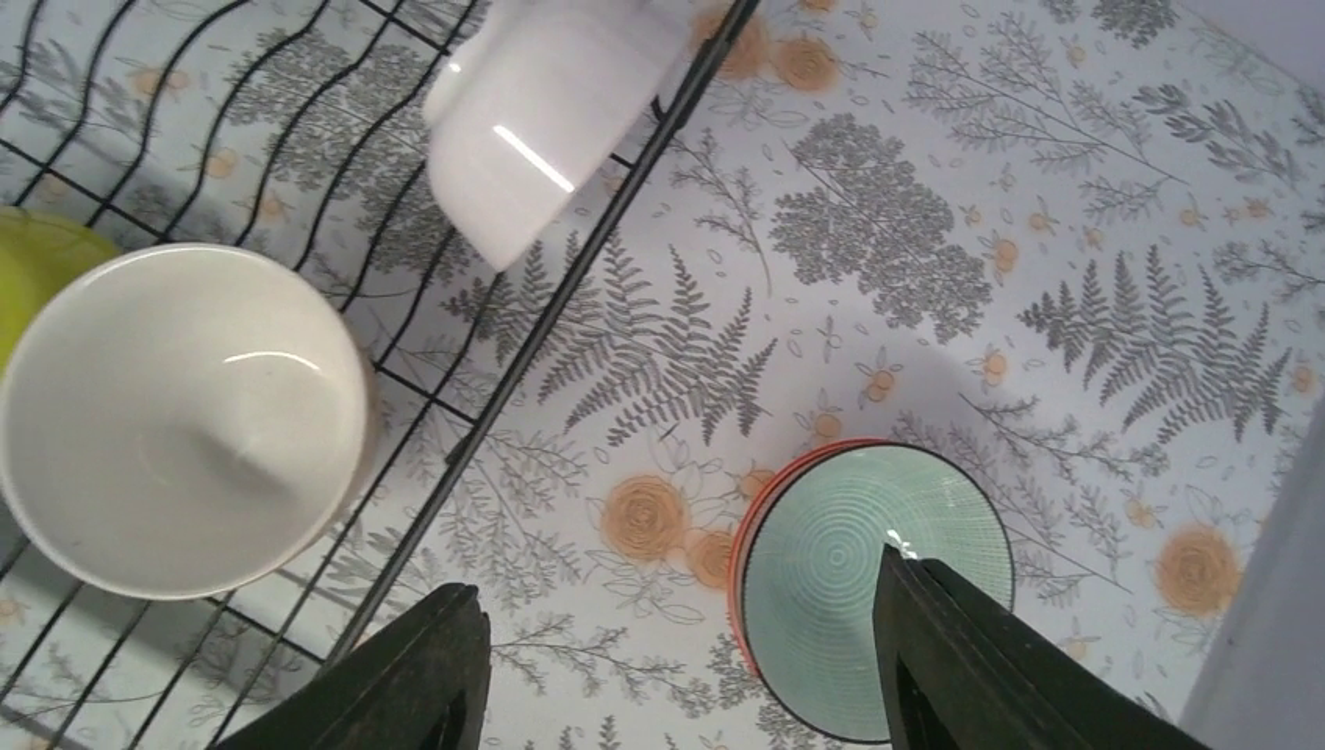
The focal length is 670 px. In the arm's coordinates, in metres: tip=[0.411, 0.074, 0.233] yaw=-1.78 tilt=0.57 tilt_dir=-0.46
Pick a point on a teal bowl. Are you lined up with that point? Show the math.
Teal bowl: pixel (885, 496)
Where the gripper would land: (612, 502)
Error right in the image ≈ 0.117 m
Error up in the image ≈ 0.003 m
Image right, in the arm's axes = (cos(yaw), sin(yaw)) = (cos(-1.78), sin(-1.78)) = (-0.208, -0.978)
Image up, in the arm's axes = (-sin(yaw), cos(yaw)) = (0.978, -0.208)
Move = error right × image right + error up × image up = 0.117 × (-0.208, -0.978) + 0.003 × (0.978, -0.208) = (-0.021, -0.115) m
Target = tip + move = (0.411, 0.074) + (-0.021, -0.115) = (0.390, -0.041) m
Distance to move = √((-0.021)² + (-0.115)²) = 0.117 m
Lined up (within 0.02 m)? 0.117 ≥ 0.02, so no
